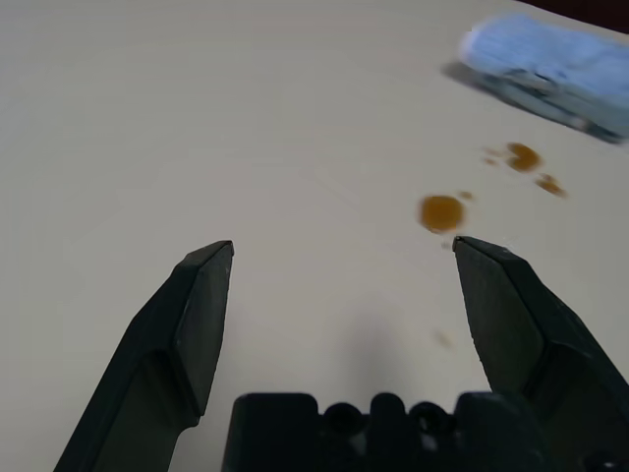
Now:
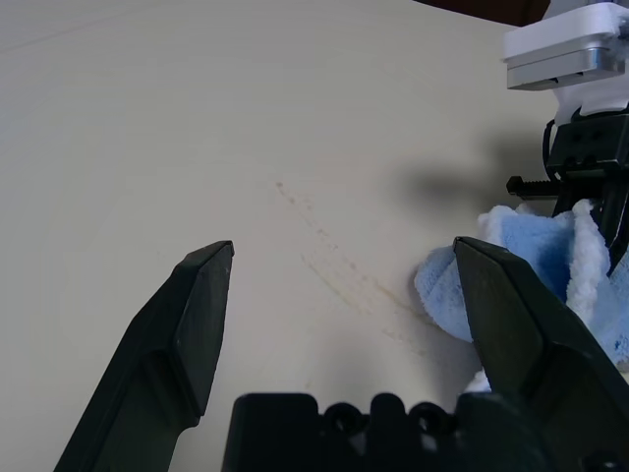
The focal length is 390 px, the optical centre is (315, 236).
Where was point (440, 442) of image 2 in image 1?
on the gripper
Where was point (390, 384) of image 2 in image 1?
hidden
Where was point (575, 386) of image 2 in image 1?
on the gripper
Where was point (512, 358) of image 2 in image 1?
on the gripper
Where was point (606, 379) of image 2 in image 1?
on the gripper
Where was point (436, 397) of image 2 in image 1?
hidden
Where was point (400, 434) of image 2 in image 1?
on the gripper
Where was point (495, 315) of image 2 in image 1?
on the gripper
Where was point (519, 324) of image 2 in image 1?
on the gripper
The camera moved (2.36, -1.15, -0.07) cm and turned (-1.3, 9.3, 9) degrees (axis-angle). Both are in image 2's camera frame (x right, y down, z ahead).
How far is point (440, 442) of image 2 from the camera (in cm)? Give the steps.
Same point in image 1: it moves with the camera, so can't triangulate
Estimated depth ≈ 5.8 cm
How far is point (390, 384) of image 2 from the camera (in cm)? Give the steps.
Same point in image 1: hidden, so can't triangulate
Estimated depth ≈ 19.3 cm
